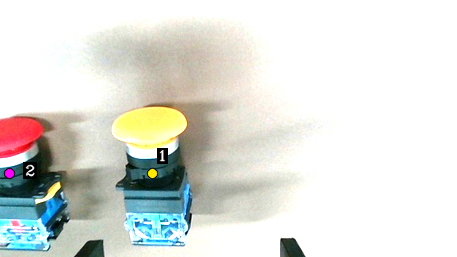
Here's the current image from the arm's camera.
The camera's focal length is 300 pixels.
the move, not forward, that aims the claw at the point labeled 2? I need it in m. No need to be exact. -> left: 0.10 m, then up: 0.04 m
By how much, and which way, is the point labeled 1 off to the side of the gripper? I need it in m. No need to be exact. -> left: 0.02 m
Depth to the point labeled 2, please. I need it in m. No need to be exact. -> approx. 0.17 m
